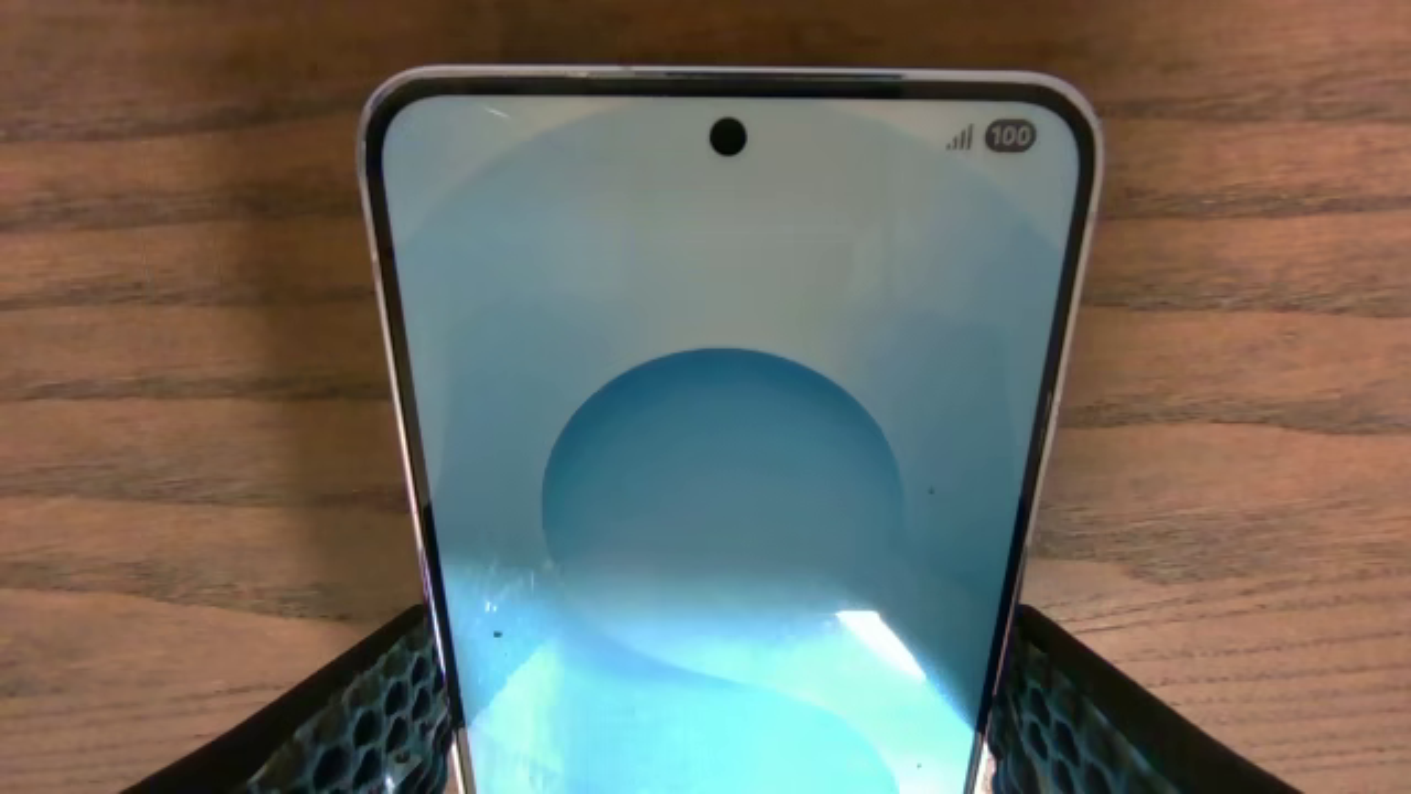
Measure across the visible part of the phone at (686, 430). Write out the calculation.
Physical span ≈ 6.9 cm
Opposite edges: (402, 430), (1050, 430)
Span in pixels = 1050 - 402 = 648 px
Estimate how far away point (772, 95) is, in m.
0.064
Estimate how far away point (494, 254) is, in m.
0.069
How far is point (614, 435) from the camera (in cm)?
7.6
